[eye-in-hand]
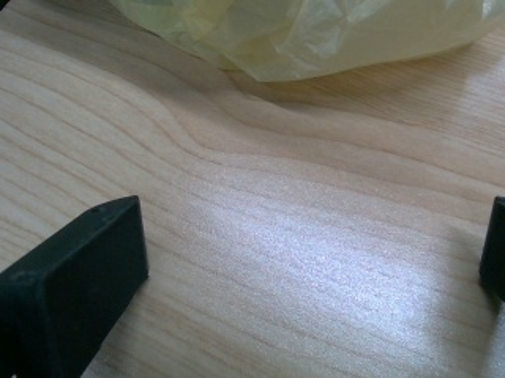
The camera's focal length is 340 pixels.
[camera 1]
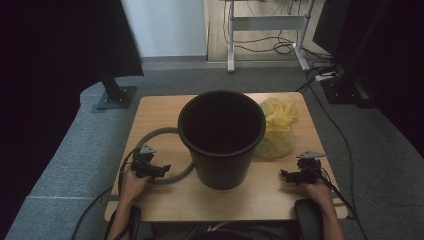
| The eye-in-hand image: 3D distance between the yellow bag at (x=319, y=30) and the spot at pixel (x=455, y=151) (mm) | 60 |
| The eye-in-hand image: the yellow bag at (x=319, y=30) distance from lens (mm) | 98 |
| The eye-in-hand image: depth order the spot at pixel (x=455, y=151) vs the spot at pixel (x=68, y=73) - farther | spot at pixel (x=68, y=73) |
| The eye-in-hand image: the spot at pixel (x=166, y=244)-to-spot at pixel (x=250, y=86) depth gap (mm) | 25 |
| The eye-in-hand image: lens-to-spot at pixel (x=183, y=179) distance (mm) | 113 |
